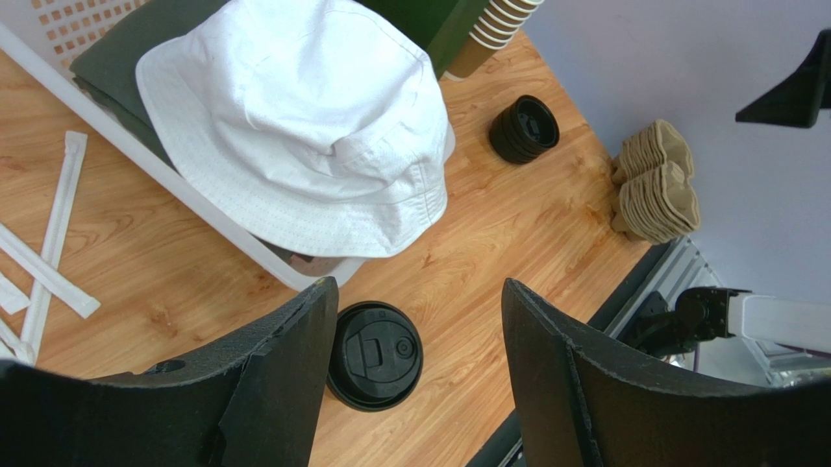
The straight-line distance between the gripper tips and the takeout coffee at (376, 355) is 21 centimetres.
